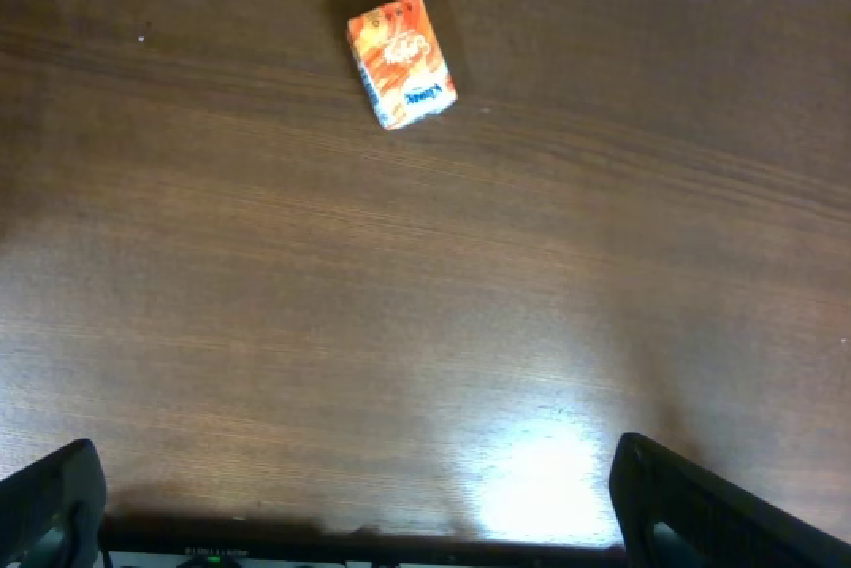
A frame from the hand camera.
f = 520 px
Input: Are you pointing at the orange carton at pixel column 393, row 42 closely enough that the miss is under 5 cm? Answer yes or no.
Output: No
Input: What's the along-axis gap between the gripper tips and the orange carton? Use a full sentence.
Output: The axial distance from the jaws to the orange carton is 30.5 cm.
